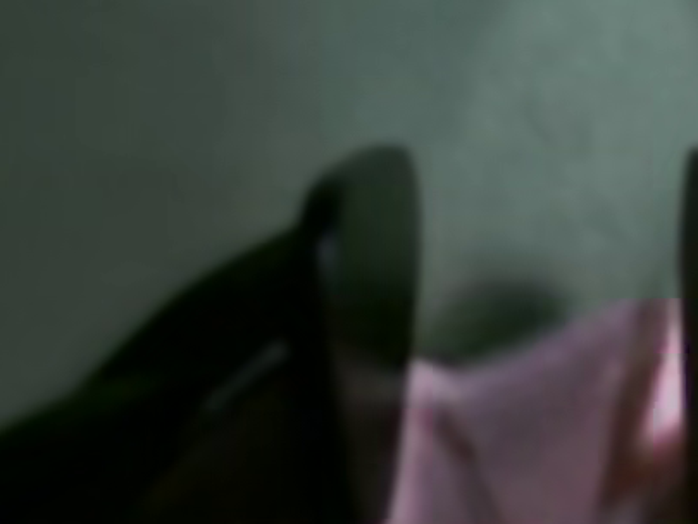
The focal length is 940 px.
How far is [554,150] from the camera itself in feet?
0.46

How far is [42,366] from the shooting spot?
135 mm

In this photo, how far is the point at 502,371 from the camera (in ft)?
0.44

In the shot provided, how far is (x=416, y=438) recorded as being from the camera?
133mm

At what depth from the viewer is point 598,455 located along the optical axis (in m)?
0.13

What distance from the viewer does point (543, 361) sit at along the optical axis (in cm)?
13.5

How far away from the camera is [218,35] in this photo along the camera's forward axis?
0.14 m

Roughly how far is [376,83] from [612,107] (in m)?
0.04

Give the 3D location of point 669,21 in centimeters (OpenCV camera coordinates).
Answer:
(5.1, -3.8, 14.2)

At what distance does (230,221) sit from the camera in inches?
5.41

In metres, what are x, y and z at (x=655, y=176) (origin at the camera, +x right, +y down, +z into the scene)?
(0.048, -0.013, 0.139)

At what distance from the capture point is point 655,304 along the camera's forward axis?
136 mm

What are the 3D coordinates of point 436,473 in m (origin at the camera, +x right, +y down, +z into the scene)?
(0.013, 0.030, 0.133)
